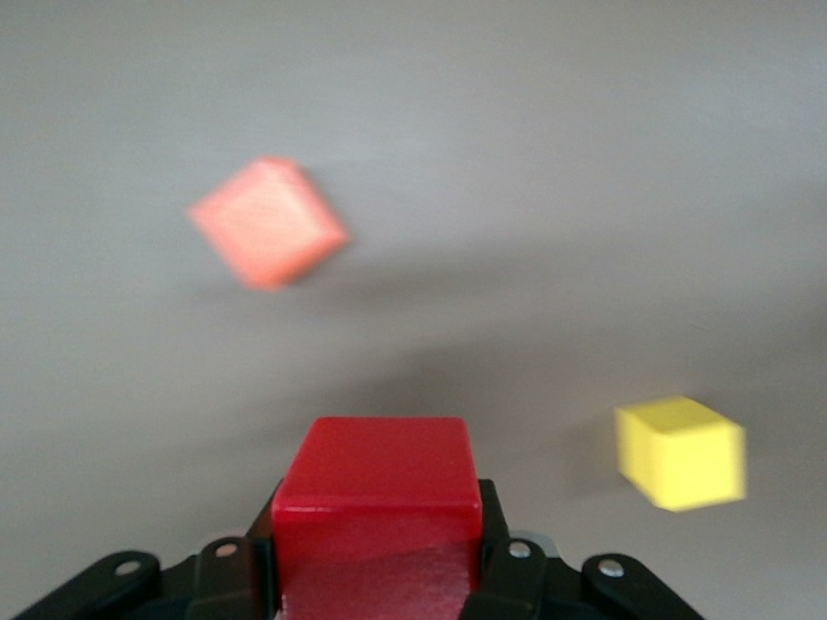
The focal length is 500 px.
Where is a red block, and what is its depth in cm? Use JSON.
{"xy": [377, 504], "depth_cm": 11.7}
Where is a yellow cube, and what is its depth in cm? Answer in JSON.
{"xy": [681, 451], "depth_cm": 29.8}
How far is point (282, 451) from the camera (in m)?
0.323
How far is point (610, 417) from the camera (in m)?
0.342
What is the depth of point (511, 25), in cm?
28.9
